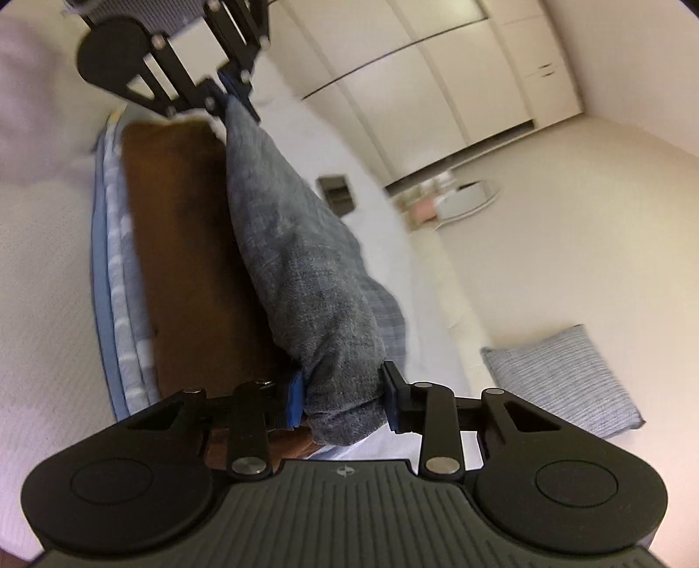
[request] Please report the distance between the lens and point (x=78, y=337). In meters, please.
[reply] 0.13
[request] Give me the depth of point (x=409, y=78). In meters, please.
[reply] 1.92
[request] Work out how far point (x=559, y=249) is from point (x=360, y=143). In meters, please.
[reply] 1.59
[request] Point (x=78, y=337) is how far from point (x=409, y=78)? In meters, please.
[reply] 2.46
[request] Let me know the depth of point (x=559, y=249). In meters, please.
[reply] 1.31
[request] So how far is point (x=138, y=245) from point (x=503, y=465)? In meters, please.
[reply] 0.20
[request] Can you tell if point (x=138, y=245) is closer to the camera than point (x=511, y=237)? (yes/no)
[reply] Yes.
